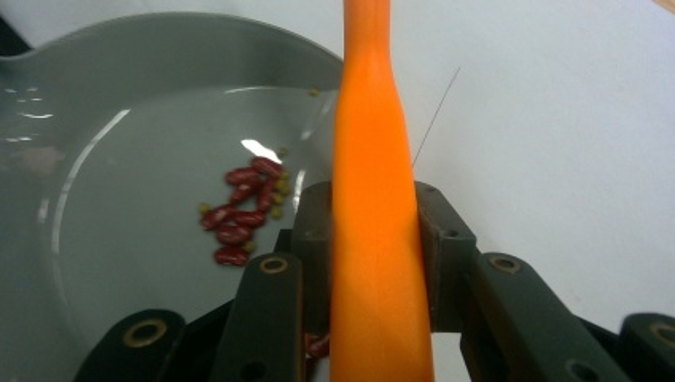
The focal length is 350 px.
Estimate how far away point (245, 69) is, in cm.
18.4
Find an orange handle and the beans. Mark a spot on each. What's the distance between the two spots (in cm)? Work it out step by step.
Orange handle: pixel (374, 144), depth: about 9.7 cm
Beans: pixel (242, 210), depth: about 15.9 cm
Offset across the image: about 5.8 cm
Depth offset = 15.9 - 9.7 = 6.2 cm
Distance = sqrt(offset across the image^2 + depth offset^2) = sqrt(5.8^2 + 6.2^2) = 8.5 cm
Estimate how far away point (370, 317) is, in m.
0.07
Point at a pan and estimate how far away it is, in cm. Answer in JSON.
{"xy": [120, 207], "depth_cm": 15.7}
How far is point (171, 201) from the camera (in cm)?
16.0
